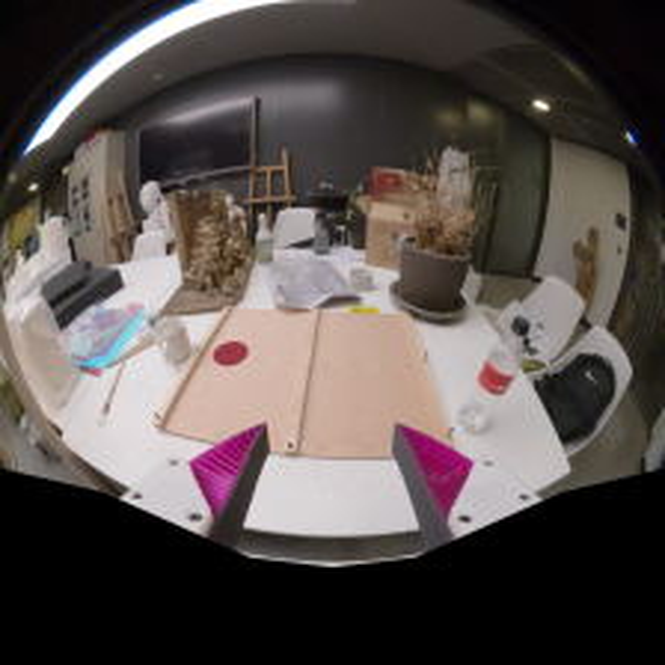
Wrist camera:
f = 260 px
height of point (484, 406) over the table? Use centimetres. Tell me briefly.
It's 8.1 centimetres up.
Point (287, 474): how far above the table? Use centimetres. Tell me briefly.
It's 0.0 centimetres up.
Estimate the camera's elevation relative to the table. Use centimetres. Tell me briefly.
The camera is at 39.7 centimetres.
